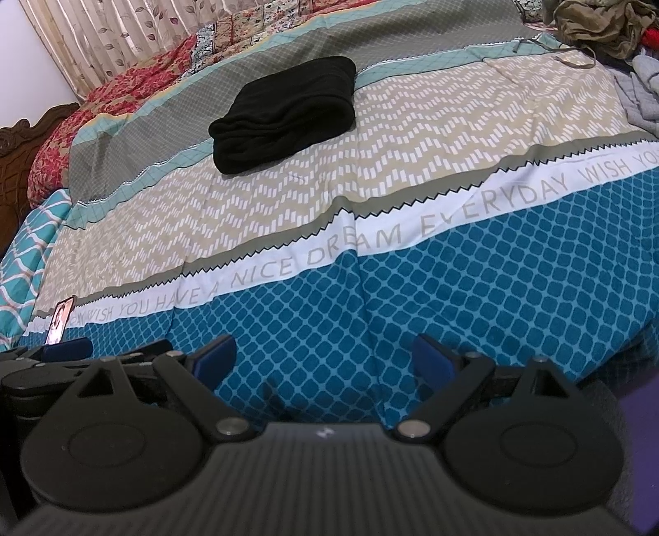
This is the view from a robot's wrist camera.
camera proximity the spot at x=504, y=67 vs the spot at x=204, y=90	The spot at x=504, y=67
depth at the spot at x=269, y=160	38 centimetres
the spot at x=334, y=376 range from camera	17 centimetres
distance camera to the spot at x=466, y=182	22 centimetres
